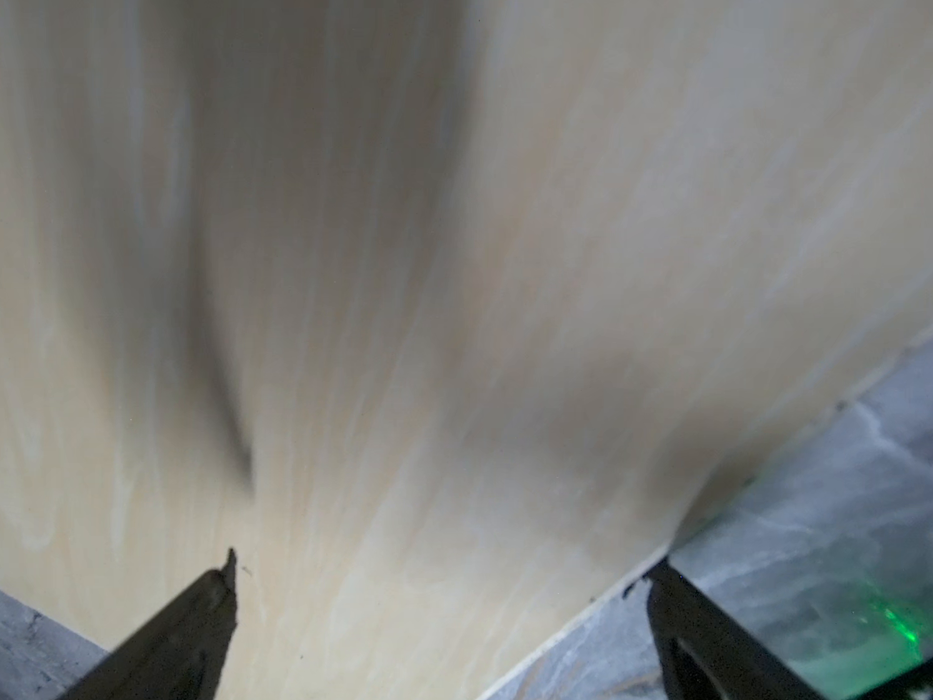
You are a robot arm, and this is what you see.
Give the depth of the board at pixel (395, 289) relative to the camera. Reply in plain English.
85 millimeters from the camera.

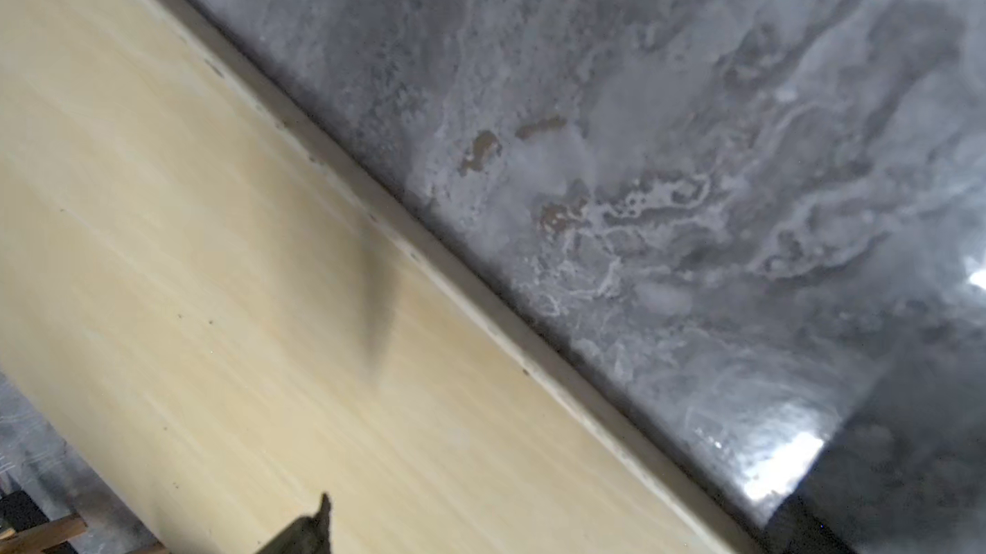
Give the depth of the board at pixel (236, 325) relative to the camera. Reply in plain English.
148 millimeters from the camera.

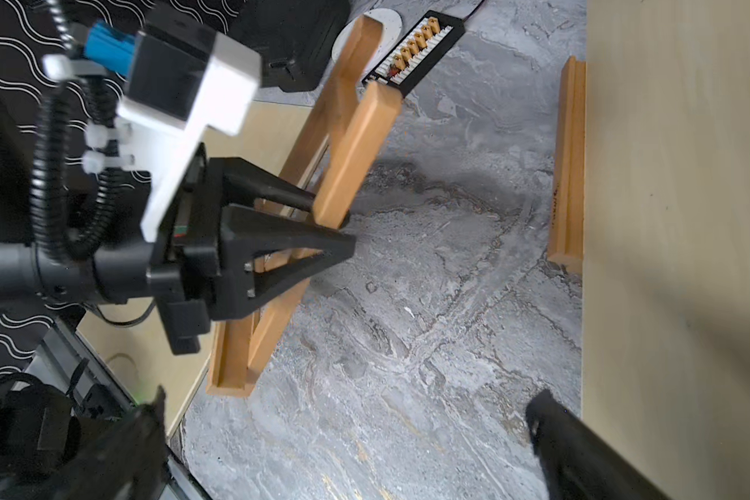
Give the depth of the wooden easel at pixel (347, 124) relative to the camera. Reply in plain English.
235 millimeters from the camera.

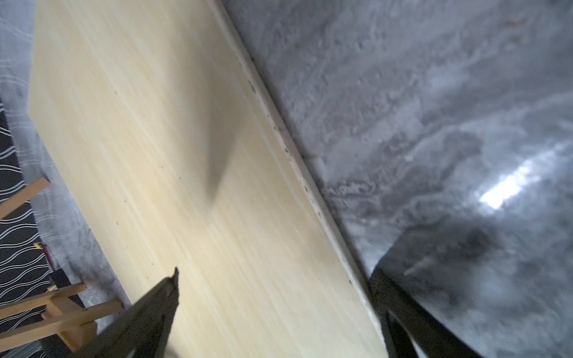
Give the depth of the board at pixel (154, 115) relative to the camera. Reply in plain English.
127 millimeters from the camera.

